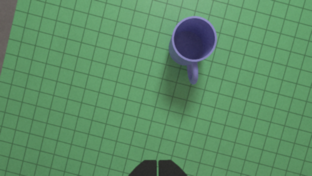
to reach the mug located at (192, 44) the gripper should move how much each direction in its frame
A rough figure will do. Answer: 70 mm right, 105 mm up and 294 mm forward from the fingertips.
